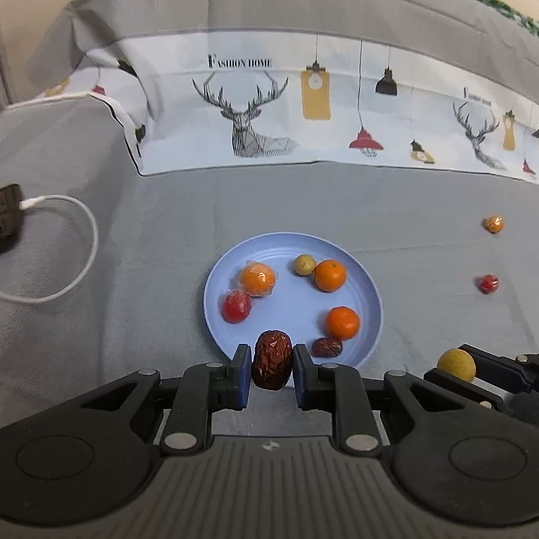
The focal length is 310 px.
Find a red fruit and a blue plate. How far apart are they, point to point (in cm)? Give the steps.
Red fruit: at (237, 306), depth ≈ 32.5 cm
Blue plate: at (297, 307), depth ≈ 35.5 cm
Gap across the image ≈ 6.6 cm
Depth gap = 35.5 − 32.5 = 3.0 cm
Straight-line distance = √(gap across the image² + depth gap²) = √(6.6² + 3.0²) = 7.2 cm
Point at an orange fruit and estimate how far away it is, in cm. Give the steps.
Position in the image: (329, 272)
Opposite edges: (330, 259), (330, 292)
Size in the image = 292 − 259 = 33 px
Physical size ≈ 3.9 cm
Distance = focal length × physical size / size in the image = 310 × 3.9 / 33 = 36.6 cm
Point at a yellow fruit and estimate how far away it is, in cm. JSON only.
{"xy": [456, 362], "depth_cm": 15.8}
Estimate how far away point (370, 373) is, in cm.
31.6
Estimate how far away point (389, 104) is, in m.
0.59
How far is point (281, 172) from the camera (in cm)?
51.9
